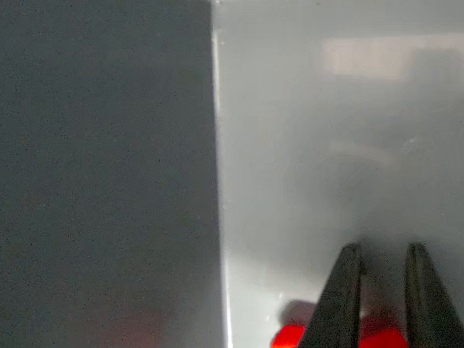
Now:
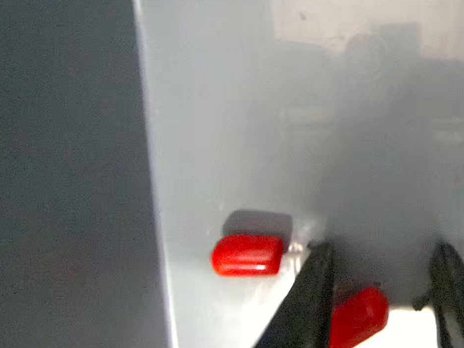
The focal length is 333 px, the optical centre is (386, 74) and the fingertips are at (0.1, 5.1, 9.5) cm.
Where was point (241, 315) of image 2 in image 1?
out of view
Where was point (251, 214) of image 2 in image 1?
[306, 305]
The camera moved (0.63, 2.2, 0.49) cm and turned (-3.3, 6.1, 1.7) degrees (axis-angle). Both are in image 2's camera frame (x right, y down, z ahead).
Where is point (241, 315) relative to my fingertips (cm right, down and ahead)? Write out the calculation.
In image 1: out of view, so can't triangulate
Estimated depth: about 9.6 cm
Right of the camera: about -4.2 cm
Down from the camera: about 6.5 cm
From the fingertips = (right, down, depth) - fingertips = (-4.2, 6.5, 9.6) - (0.1, 5.1, 9.5) = (-4.3, 1.4, 0.1) cm
Between the fingers? maybe
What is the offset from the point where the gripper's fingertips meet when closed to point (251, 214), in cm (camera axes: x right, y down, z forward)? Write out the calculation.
In image 1: (306, 305)
Lens distortion: small, but non-square pixels can throw off triangulation
Estimated depth: about 9.4 cm
Right of the camera: about -3.8 cm
Down from the camera: about 3.7 cm
From the fingertips = (right, down, depth) - fingertips = (-3.8, 3.7, 9.4) - (0.1, 5.1, 9.5) = (-3.9, -1.4, -0.1) cm
Between the fingers? maybe
